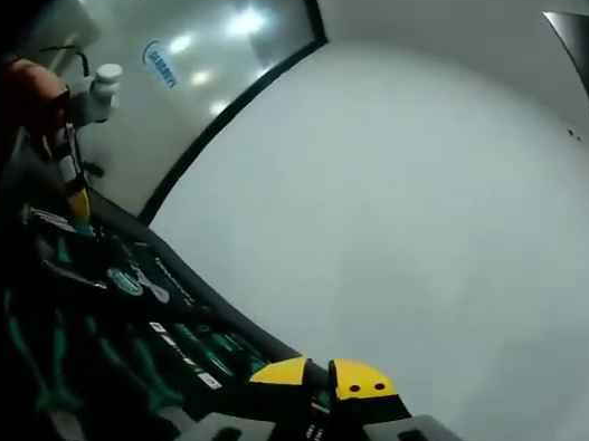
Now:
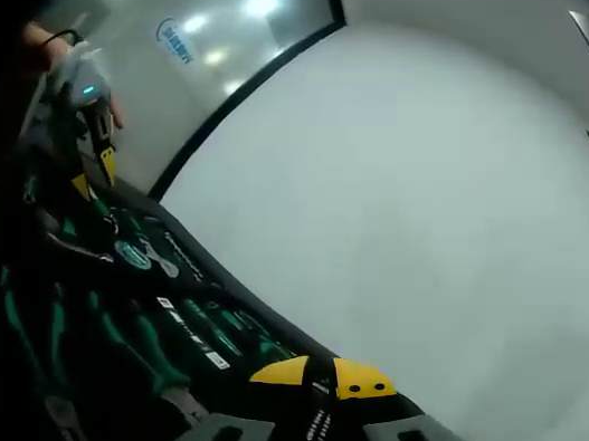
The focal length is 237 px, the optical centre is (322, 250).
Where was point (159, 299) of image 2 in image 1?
[151, 324]
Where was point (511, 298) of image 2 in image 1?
[501, 305]
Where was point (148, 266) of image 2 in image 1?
[140, 292]
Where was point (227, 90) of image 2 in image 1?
[213, 112]
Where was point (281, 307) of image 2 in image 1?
[272, 327]
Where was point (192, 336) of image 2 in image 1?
[185, 358]
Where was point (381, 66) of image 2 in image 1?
[363, 82]
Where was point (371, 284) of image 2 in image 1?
[360, 300]
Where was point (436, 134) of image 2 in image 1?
[418, 148]
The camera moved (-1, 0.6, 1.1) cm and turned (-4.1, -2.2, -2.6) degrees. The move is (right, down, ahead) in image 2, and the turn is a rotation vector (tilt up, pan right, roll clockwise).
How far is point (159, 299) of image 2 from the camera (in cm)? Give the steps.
Match in image 1: (151, 324)
Lens distortion: too large to triangulate
Depth by eye: about 19.0 cm
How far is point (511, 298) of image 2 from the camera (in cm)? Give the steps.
Match in image 1: (501, 305)
Lens distortion: too large to triangulate
Depth by eye: about 49.4 cm
